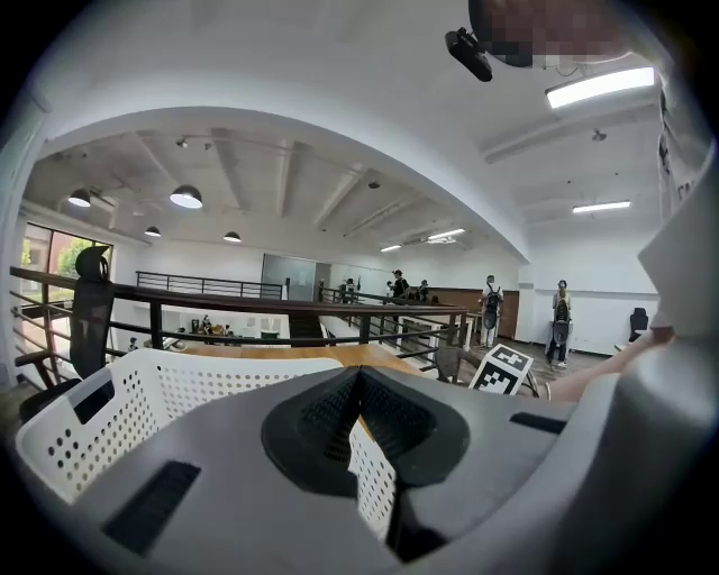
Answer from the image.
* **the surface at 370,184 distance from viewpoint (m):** 2.7
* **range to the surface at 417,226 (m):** 5.3
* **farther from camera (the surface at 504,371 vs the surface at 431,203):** surface at 431,203
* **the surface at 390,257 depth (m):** 6.5
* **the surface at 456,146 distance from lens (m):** 1.7
